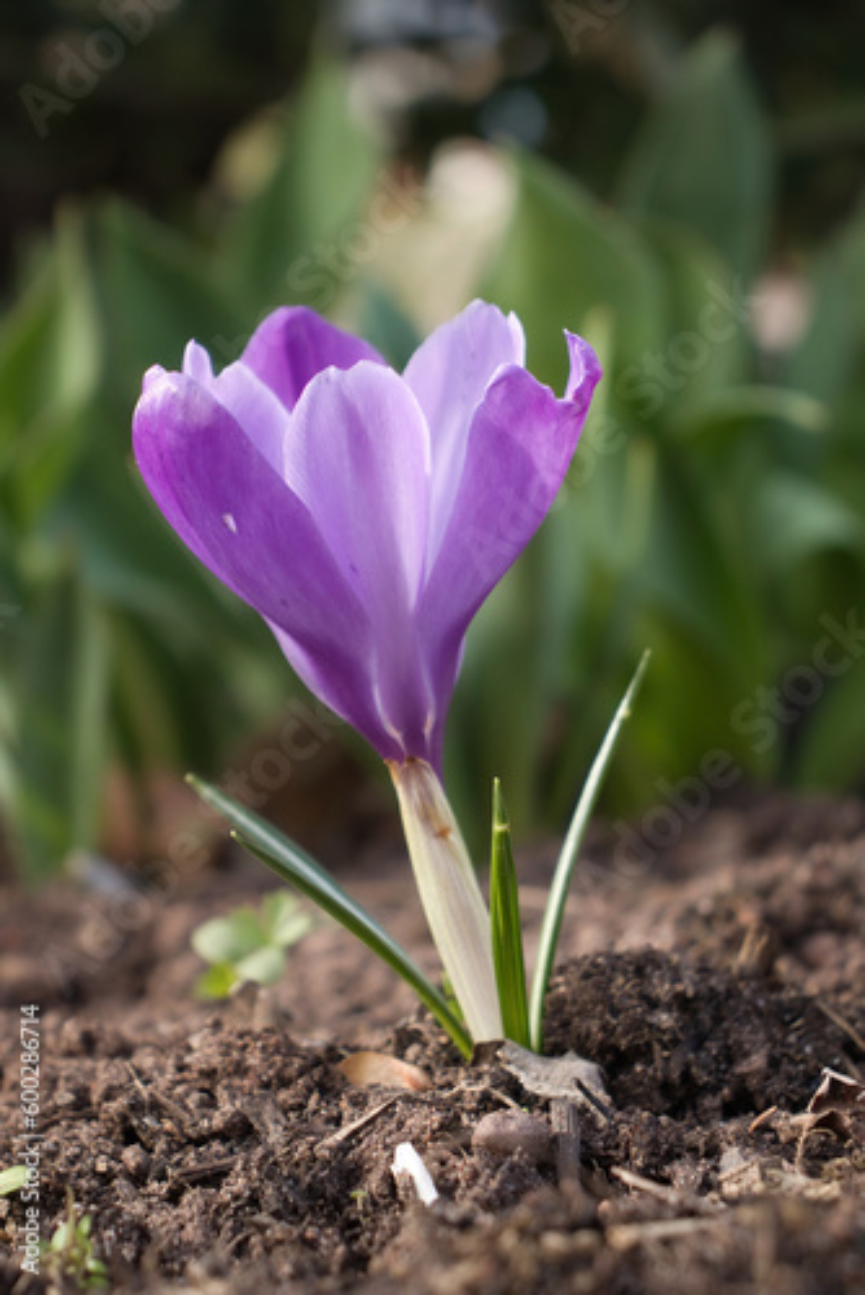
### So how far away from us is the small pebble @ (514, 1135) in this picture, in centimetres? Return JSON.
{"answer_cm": 26.0}

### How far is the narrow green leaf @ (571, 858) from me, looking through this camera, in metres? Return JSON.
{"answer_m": 0.275}

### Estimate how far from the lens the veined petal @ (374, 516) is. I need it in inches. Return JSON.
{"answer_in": 10.1}

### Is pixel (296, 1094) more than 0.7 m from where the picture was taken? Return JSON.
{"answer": false}

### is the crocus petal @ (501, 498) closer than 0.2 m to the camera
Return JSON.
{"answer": false}

